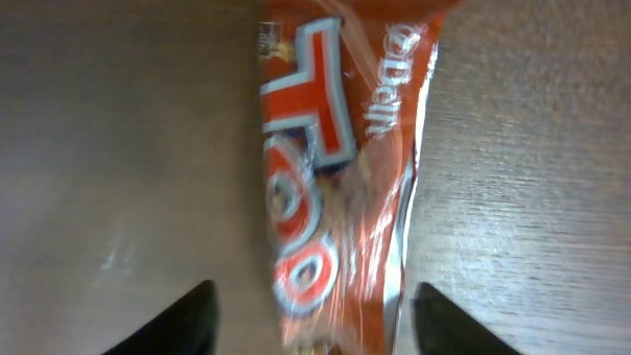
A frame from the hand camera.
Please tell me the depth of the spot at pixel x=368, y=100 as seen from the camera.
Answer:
0.087 metres
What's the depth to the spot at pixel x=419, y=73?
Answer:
0.089 metres
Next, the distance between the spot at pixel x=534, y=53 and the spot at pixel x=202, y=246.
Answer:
0.134 metres
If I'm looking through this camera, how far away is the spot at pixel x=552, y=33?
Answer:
0.098 metres
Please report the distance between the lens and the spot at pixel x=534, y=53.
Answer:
0.101 metres
